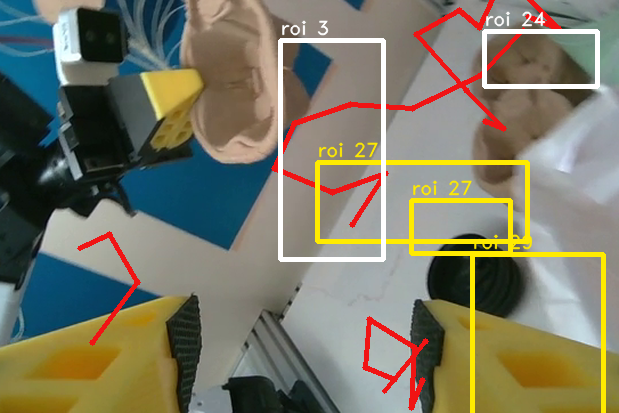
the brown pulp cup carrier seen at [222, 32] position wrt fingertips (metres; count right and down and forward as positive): [-0.06, -0.01, +0.23]
